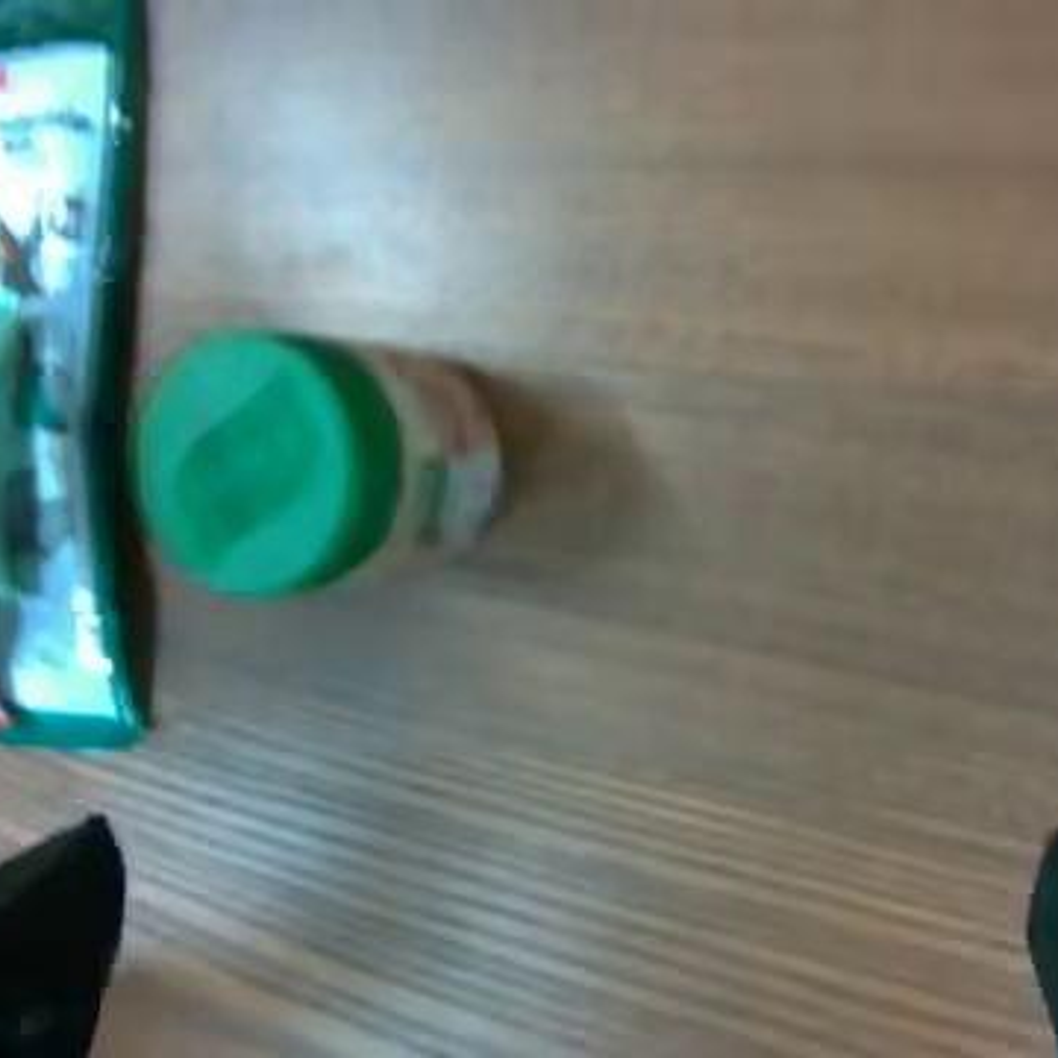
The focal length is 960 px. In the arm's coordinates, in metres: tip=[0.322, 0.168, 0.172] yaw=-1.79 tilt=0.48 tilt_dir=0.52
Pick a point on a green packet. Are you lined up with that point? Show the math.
Green packet: pixel (1, 77)
Spot straight below the gripper: (798, 605)
Offset right in the picture ≈ -0.279 m
Offset up in the picture ≈ 0.175 m
Picture right, in the arm's axes = (cos(yaw), sin(yaw)) = (cos(-1.79), sin(-1.79)) = (-0.217, -0.976)
Picture up, in the arm's axes = (-sin(yaw), cos(yaw)) = (0.976, -0.217)
Move = offset right × picture right + offset up × picture up = -0.279 × (-0.217, -0.976) + 0.175 × (0.976, -0.217) = (0.231, 0.234) m
Goal = tip + move = (0.322, 0.168) + (0.231, 0.234) = (0.553, 0.402) m
Length of the move = √(0.231² + 0.234²) = 0.329 m
Lined up (within 0.02 m)? 0.329 ≥ 0.02, so no
